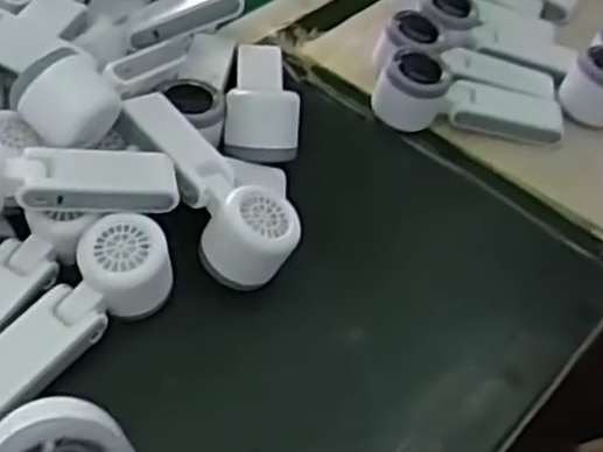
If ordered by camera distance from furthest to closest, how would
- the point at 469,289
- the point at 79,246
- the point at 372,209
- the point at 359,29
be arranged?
the point at 359,29 → the point at 372,209 → the point at 469,289 → the point at 79,246

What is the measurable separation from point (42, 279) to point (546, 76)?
48.0 cm

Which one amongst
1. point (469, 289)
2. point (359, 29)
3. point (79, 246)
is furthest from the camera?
point (359, 29)

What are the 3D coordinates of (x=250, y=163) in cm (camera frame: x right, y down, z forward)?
(-4.0, -4.9, 66.3)

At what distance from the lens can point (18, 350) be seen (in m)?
0.527

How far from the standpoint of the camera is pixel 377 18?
33.72 inches

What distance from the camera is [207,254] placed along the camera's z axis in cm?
59.6

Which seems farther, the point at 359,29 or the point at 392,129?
the point at 359,29

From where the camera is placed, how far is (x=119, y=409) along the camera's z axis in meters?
0.606

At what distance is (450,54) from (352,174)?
0.148 m

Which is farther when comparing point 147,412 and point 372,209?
point 372,209

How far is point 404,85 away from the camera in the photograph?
0.719 metres

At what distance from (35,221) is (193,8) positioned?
233mm

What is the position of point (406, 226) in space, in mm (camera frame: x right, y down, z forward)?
(85, 0, 691)

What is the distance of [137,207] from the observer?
0.563 m

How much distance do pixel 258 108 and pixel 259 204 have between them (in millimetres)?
111

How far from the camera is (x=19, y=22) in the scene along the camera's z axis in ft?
2.108

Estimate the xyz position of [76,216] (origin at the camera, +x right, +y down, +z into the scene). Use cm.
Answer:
(-14.9, -0.7, 56.5)

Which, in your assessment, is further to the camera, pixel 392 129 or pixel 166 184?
pixel 392 129

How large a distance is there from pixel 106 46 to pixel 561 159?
40.2 cm

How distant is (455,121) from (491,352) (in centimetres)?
21.7

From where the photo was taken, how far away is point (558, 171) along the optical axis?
2.448ft

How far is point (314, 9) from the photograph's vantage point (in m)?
0.840
